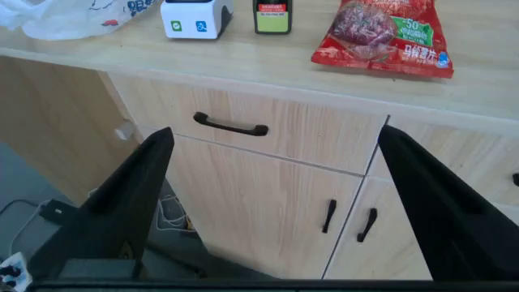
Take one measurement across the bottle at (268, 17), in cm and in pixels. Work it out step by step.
Physical span ≈ 5.9 cm
Edge pixels: (254, 17), (290, 17)
Span in the image = 290 - 254 = 36 px
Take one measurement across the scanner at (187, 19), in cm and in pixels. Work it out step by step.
Physical span ≈ 11.8 cm
Edge pixels: (162, 19), (230, 19)
Span in the image = 230 - 162 = 68 px
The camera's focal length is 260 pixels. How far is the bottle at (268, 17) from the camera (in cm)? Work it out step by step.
Depth = focal length × physical span / span in the image = 260 × 5.9 / 36 = 42.6 cm
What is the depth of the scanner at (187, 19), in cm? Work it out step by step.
Depth = focal length × physical span / span in the image = 260 × 11.8 / 68 = 45.1 cm
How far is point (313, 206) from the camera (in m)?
0.504
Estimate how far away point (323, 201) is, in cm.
47.9
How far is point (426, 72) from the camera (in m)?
0.314
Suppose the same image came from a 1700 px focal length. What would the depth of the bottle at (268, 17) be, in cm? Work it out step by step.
Depth = focal length × physical span / span in the image = 1700 × 5.9 / 36 = 278.6 cm
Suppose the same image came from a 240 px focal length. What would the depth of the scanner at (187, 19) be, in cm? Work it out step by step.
Depth = focal length × physical span / span in the image = 240 × 11.8 / 68 = 41.6 cm
